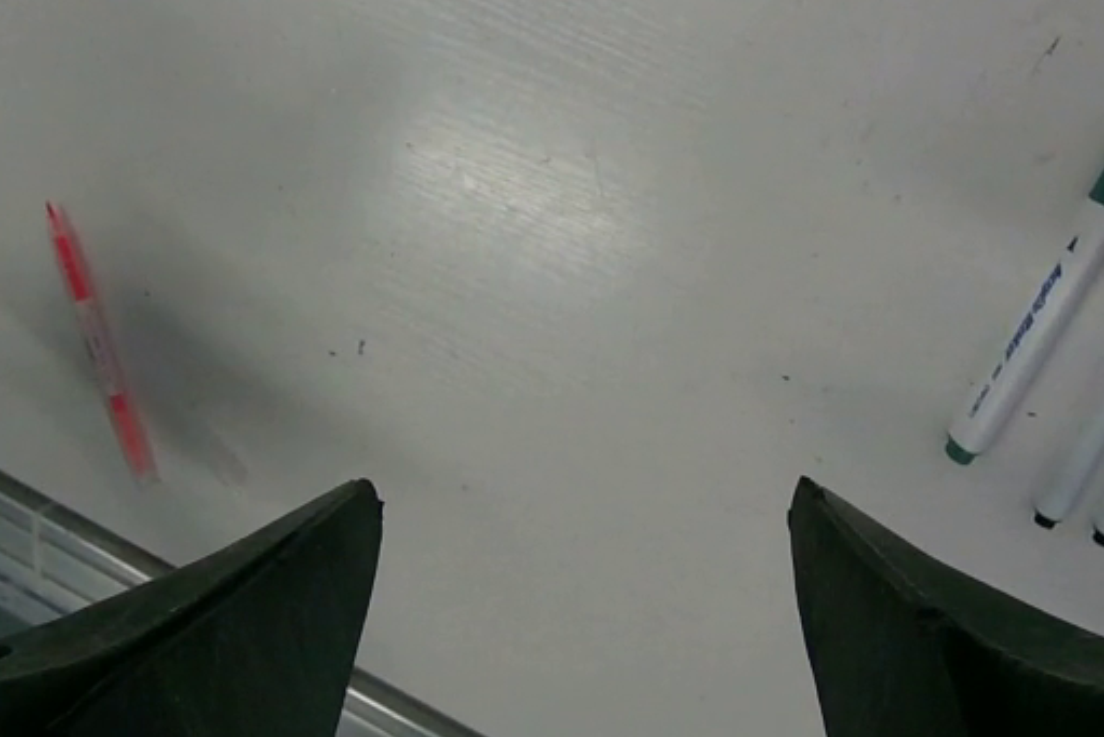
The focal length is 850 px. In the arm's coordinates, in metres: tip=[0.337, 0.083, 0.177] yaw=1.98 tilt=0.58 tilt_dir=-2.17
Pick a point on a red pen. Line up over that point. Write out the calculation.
Red pen: at (72, 264)
Going straight down, the gripper lands at: (756, 274)
Gap right in the image ≈ -0.318 m
Gap up in the image ≈ -0.020 m
Image right, in the arm's axes = (cos(yaw), sin(yaw)) = (cos(1.98), sin(1.98)) = (-0.398, 0.917)
Image up, in the arm's axes = (-sin(yaw), cos(yaw)) = (-0.917, -0.398)
Move = gap right · image right + gap up · image up = -0.318 · (-0.398, 0.917) + (-0.020) · (-0.917, -0.398) = (0.145, -0.284) m
New position = tip + move = (0.337, 0.083) + (0.145, -0.284) = (0.482, -0.201) m
Length of the move = √(0.145² + (-0.284)²) = 0.319 m
Already lined up (within 0.02 m)? 0.319 ≥ 0.02, so no
